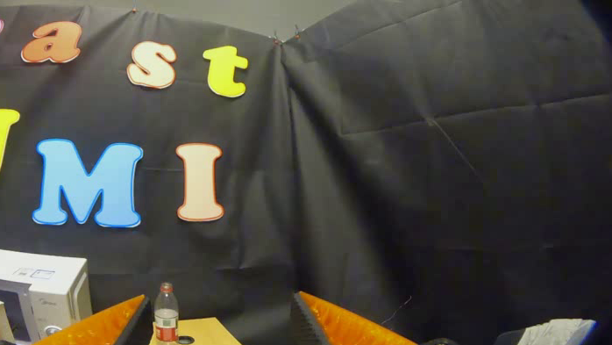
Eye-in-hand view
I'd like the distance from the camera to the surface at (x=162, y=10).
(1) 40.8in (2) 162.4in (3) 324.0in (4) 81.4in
1
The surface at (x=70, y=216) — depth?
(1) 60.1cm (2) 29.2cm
1
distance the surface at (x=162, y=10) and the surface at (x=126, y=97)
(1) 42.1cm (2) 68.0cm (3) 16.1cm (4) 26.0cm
2
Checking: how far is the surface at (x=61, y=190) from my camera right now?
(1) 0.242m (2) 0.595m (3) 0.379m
2
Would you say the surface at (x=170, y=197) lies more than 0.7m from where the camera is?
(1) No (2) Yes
2
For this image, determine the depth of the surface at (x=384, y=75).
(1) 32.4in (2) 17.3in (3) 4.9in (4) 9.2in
1
